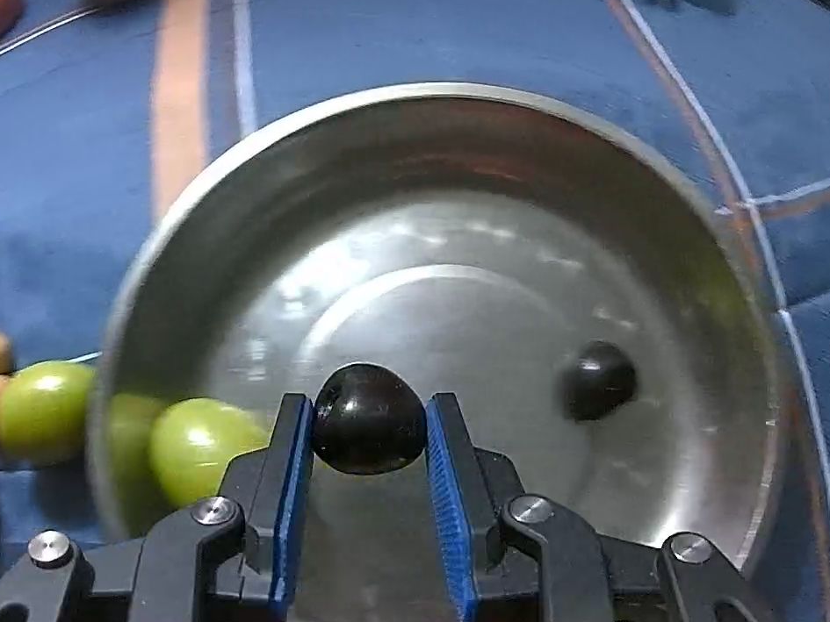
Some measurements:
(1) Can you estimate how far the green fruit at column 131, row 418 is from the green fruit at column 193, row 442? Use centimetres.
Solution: 3.2cm
